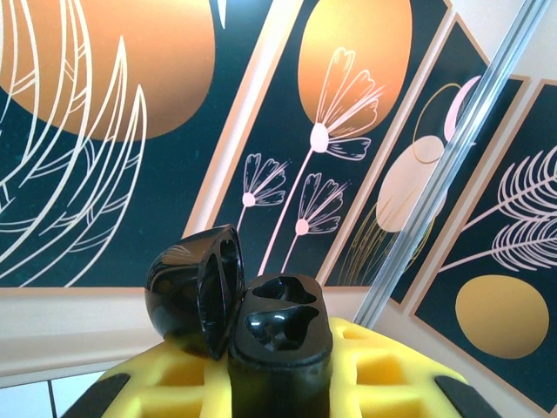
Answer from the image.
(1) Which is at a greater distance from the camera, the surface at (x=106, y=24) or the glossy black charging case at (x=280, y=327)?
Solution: the surface at (x=106, y=24)
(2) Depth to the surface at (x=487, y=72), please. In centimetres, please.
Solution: 81 centimetres
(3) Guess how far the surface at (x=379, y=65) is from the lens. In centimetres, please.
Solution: 59 centimetres
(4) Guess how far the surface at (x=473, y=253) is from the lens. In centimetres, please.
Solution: 80 centimetres
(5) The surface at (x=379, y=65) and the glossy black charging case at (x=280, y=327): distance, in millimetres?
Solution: 610 millimetres
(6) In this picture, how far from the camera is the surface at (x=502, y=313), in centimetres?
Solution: 75 centimetres
